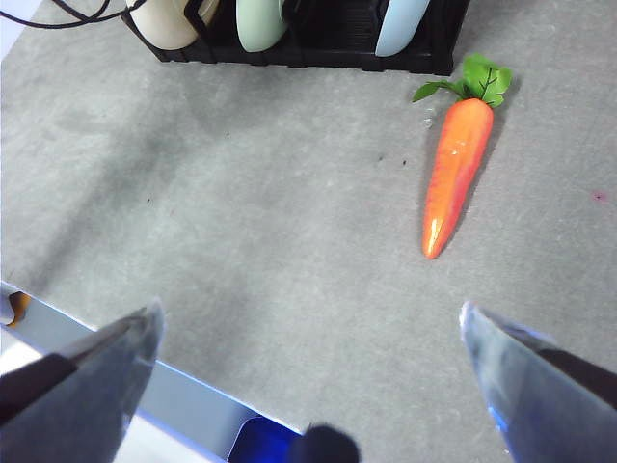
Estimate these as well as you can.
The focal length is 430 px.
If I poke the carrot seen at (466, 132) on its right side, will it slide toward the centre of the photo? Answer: Yes
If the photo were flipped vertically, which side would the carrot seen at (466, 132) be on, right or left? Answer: Right
